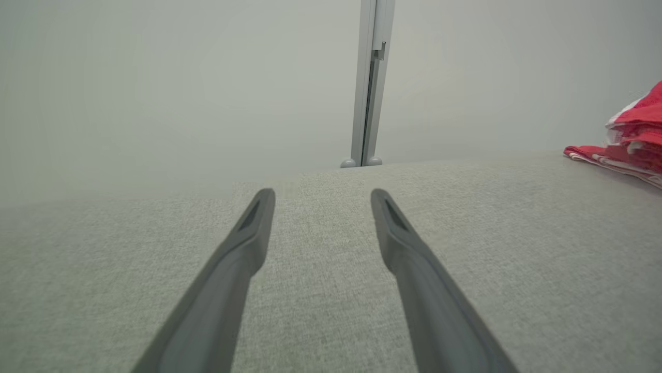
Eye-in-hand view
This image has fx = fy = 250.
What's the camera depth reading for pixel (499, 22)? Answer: Its depth is about 54.7 centimetres.
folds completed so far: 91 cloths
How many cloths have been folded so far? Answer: 91 cloths
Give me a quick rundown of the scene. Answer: Two grey gripper fingers reach over a mostly bare, light grey textured surface. A metal post stands near the far edge in front of a plain pale background. Some red and white fabric is piled at the right edge of the view.
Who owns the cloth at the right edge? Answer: Can't tell who owns it from the photo.
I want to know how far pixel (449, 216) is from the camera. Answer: Estimated at 21.9 centimetres.
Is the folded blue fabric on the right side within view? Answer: The fabric there is red and white, not blue.
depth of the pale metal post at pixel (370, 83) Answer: That's 57.5 centimetres.
